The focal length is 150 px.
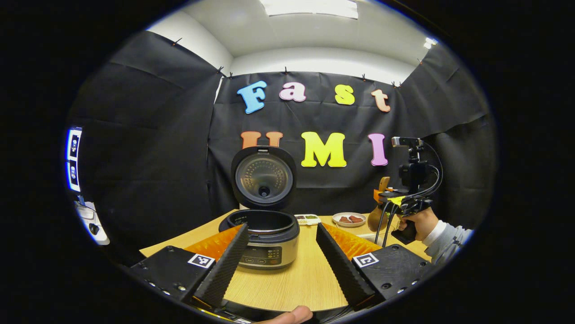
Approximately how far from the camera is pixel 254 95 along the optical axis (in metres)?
1.081

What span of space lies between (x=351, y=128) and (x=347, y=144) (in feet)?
0.565

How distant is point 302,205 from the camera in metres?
1.010

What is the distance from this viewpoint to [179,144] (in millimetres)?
753

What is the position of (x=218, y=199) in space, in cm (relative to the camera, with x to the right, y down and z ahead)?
(-54.3, 31.6, 100.2)

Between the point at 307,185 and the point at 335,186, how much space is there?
0.708ft

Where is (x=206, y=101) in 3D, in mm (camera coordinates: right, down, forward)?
(-652, -576, 925)

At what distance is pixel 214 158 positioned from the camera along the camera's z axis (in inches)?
39.44

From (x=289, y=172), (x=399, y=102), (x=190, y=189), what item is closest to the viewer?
(x=289, y=172)

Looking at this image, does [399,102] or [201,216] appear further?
[399,102]

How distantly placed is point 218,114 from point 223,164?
489mm

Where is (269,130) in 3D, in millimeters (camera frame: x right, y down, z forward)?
(-139, -298, 1078)

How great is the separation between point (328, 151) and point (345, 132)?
24.0cm

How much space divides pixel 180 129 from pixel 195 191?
50.3 cm

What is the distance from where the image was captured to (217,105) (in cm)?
104.4

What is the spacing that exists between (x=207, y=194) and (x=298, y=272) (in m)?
0.939

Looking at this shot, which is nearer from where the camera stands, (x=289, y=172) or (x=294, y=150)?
(x=289, y=172)

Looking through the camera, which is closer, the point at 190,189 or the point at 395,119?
the point at 190,189

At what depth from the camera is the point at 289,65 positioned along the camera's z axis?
109.8 centimetres

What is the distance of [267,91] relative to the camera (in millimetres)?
1086

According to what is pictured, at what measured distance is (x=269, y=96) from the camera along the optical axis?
1.085 meters

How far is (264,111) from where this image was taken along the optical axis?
1.085m

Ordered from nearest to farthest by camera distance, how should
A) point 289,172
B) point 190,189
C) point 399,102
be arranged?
point 289,172 < point 190,189 < point 399,102
